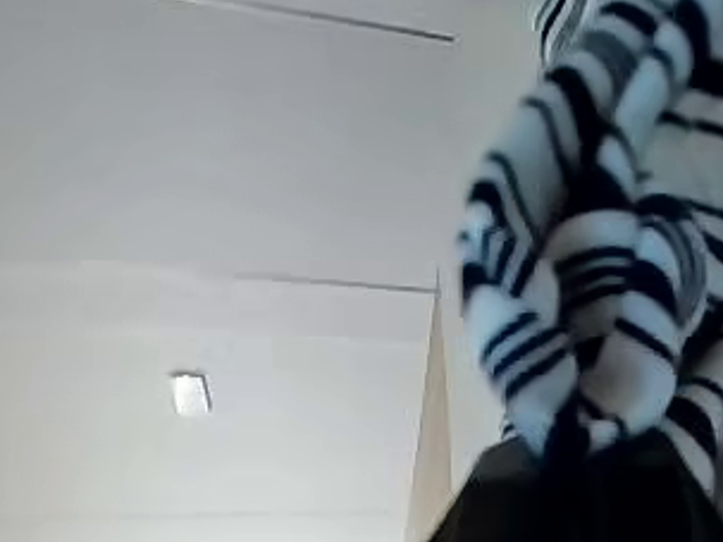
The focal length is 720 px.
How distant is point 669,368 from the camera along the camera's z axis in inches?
3.27

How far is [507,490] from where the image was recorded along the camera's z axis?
0.07m

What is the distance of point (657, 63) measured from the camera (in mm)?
101

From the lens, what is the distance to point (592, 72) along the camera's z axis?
100 millimetres
